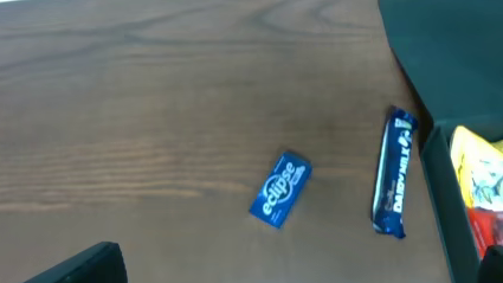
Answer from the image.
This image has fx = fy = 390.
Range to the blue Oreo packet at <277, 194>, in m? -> 0.419 m.
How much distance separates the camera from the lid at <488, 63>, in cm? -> 45.3 cm.
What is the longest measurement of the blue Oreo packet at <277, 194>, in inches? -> 3.1 in.
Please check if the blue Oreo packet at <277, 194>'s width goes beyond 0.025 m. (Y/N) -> Y.
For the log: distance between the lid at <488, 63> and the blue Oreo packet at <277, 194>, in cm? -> 29.1 cm.
